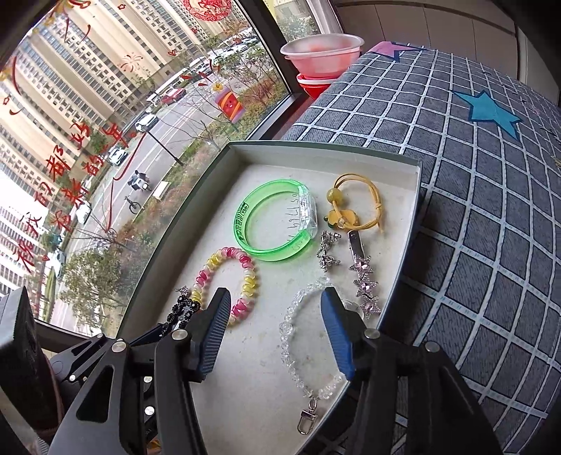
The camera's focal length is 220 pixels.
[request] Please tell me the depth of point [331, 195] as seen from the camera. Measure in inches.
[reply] 6.6
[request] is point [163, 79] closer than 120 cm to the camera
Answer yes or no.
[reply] Yes.
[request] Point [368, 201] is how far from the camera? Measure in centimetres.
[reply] 16.1
